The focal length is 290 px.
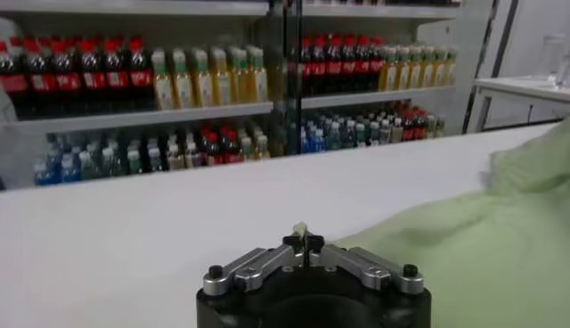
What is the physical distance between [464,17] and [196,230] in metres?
1.635

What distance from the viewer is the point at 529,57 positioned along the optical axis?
7.843 feet

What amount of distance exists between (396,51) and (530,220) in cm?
119.4

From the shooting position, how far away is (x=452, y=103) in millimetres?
1547

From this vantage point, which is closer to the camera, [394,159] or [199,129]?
[394,159]

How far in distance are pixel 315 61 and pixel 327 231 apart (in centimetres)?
102.3

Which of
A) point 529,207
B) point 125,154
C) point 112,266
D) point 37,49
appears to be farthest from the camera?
point 125,154

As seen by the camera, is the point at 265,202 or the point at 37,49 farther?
the point at 37,49

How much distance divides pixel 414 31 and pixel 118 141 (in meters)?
1.663

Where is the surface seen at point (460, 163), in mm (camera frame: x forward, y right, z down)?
(504, 299, -6)

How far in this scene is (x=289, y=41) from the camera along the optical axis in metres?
1.033

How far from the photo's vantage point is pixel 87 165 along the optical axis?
102.7cm

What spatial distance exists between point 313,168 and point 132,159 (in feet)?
2.865

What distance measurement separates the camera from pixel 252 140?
51.69 inches

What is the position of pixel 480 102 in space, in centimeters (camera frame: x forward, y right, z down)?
(134.6, 89.6, -29.6)

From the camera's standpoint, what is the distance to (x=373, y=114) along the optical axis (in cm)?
159.1

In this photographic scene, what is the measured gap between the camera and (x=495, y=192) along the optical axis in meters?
0.413

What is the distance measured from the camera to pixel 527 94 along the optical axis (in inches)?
44.68

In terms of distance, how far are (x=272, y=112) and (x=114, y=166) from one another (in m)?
0.633

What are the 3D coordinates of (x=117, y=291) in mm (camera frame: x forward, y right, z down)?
(255, -150, 109)

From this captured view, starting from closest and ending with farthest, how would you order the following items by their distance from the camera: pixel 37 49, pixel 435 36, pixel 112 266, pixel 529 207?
pixel 112 266, pixel 529 207, pixel 37 49, pixel 435 36

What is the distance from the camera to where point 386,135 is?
57.23 inches

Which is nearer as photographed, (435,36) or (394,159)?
(394,159)
